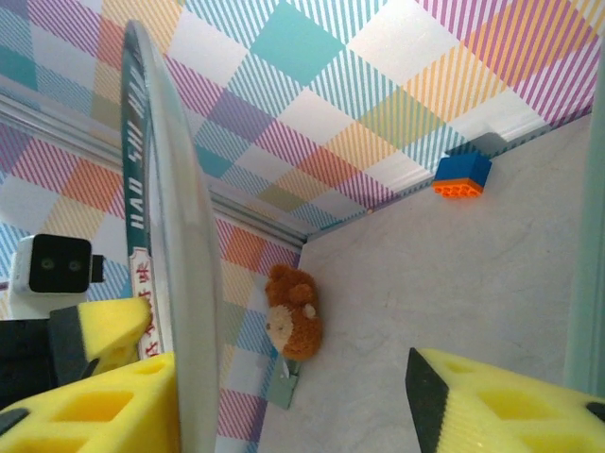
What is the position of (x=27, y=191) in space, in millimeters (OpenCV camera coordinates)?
(-502, -68, 683)

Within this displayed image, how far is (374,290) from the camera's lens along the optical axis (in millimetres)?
608

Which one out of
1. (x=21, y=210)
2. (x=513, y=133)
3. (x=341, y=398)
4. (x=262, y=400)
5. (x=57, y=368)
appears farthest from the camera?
(x=262, y=400)

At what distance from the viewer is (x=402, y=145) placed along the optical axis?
21.95 inches

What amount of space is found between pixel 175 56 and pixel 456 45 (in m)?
0.36

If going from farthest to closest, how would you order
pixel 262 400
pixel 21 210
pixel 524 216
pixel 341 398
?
pixel 262 400 > pixel 21 210 > pixel 341 398 > pixel 524 216

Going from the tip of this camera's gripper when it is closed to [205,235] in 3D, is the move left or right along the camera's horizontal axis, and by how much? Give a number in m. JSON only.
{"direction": "left", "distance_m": 0.019}

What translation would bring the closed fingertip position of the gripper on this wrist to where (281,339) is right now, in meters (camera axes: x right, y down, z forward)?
(-0.031, 0.162, 0.563)

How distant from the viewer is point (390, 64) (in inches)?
17.20

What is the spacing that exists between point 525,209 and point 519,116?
4.68 inches

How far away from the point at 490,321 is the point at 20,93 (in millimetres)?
839

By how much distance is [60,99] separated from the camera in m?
0.66

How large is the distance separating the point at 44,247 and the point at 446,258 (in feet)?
1.49

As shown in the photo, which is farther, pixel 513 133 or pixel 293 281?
pixel 293 281

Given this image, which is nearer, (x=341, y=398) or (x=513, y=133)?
(x=513, y=133)

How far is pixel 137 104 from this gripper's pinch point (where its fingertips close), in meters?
0.14

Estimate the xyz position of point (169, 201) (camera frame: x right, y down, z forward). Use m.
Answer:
(-0.023, -0.005, 0.065)

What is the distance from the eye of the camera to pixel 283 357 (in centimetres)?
72.6

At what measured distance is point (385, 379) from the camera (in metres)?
0.51

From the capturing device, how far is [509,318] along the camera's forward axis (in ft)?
1.30

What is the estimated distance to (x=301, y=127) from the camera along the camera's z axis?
57.8 centimetres

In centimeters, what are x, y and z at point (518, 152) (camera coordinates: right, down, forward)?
(28.3, -9.7, 47.3)

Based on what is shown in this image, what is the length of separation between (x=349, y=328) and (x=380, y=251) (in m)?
0.14

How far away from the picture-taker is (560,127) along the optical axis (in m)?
0.44

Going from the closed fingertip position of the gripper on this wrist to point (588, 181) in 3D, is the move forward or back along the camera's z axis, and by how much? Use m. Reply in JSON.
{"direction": "forward", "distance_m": 0.099}

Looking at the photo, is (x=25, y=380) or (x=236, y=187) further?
(x=236, y=187)

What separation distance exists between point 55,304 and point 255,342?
62.2 cm
